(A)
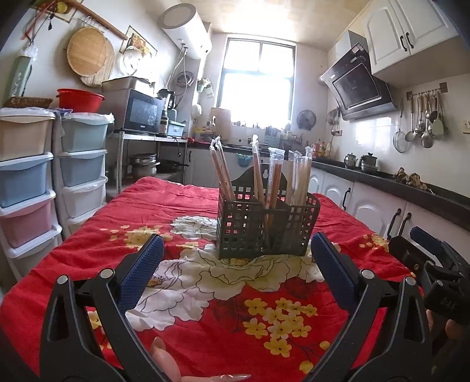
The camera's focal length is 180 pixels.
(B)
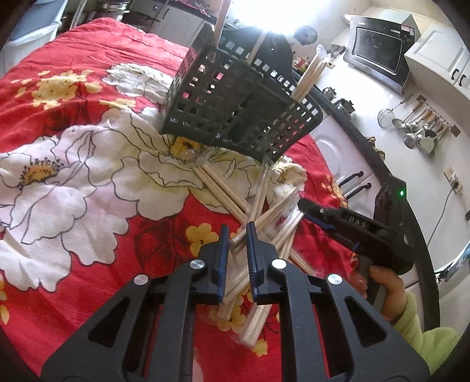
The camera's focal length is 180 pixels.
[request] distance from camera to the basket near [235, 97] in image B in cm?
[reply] 15.8 centimeters
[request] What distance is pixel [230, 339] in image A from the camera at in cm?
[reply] 13.5 centimeters
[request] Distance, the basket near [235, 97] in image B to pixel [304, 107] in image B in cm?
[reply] 8.6 centimeters
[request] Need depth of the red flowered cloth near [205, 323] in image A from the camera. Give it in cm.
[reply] 15.2 centimeters
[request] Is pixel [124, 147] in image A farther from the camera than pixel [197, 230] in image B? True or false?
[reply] True
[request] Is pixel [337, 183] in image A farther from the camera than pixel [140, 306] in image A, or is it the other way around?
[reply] Pixel [337, 183] in image A
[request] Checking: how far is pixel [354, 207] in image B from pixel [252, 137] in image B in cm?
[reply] 49.9 centimeters
